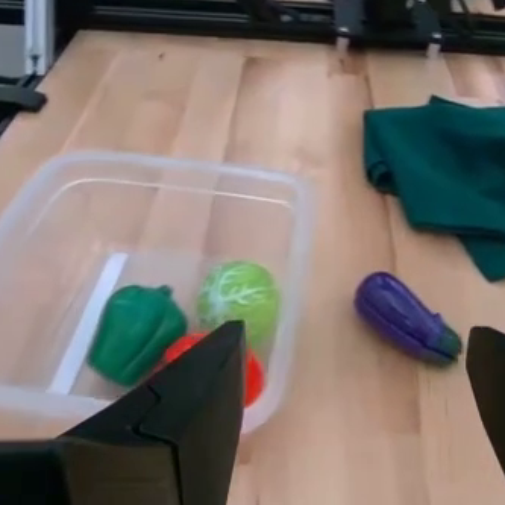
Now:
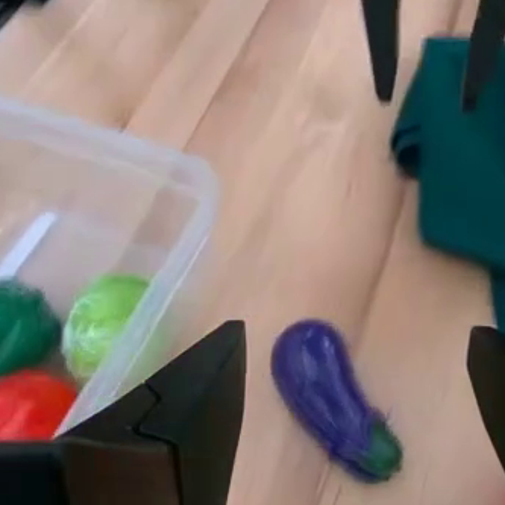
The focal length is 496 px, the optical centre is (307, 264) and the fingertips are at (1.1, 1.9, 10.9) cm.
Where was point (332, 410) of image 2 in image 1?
[413, 320]
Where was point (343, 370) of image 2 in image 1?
[411, 295]
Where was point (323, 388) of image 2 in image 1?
[402, 309]
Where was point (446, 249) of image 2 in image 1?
[427, 229]
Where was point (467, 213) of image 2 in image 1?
[437, 202]
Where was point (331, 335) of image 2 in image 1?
[393, 279]
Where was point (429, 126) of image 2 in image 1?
[393, 159]
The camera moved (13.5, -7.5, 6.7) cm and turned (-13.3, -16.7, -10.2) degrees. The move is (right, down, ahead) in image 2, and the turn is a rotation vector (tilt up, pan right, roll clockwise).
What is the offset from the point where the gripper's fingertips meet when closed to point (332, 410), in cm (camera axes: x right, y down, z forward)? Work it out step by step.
In image 1: (413, 320)
Lens distortion: small
With the camera's turn undone = (413, 320) rotated by (13.3, 16.7, 10.2) degrees = (576, 238)
Parallax in x = 576 - 332 = 244 px
Pixels from centre = 576 - 307 = 269 px
Depth = (focal length × move right - pixels from centre × move ahead) / parallax = (496 × 13.5 - 269 × 6.7) / 244 = (6696 - 1802.3) / 244 = 4893.7 / 244 = 20.1 cm
Right of the camera = (x - centre x) × depth / focal length = (332 - 307) × 20.1 / 496 = 1.0 cm
Down from the camera = (y - centre y) × depth / focal length = (410 - 264) × 20.1 / 496 = 5.9 cm
Offset = (right, down, depth) - fingertips = (1.0, 5.9, 20.1) - (1.1, 1.9, 10.9) = (-0.1, 4.0, 9.2) cm
Between the fingers? no
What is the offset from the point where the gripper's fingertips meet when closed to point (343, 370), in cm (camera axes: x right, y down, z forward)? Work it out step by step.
In image 1: (411, 295)
Lens distortion: small
With the camera's turn undone = (411, 295) rotated by (13.3, 16.7, 10.2) degrees = (581, 210)
Parallax in x = 581 - 343 = 238 px
Pixels from centre = 581 - 307 = 274 px
Depth = (focal length × move right - pixels from centre × move ahead) / parallax = (496 × 13.5 - 274 × 6.7) / 238 = (6696 - 1835.8) / 238 = 4860.2 / 238 = 20.4 cm
Right of the camera = (x - centre x) × depth / focal length = (343 - 307) × 20.4 / 496 = 1.5 cm
Down from the camera = (y - centre y) × depth / focal length = (370 - 264) × 20.4 / 496 = 4.4 cm
Offset = (right, down, depth) - fingertips = (1.5, 4.4, 20.4) - (1.1, 1.9, 10.9) = (0.4, 2.5, 9.5) cm
Between the fingers? no
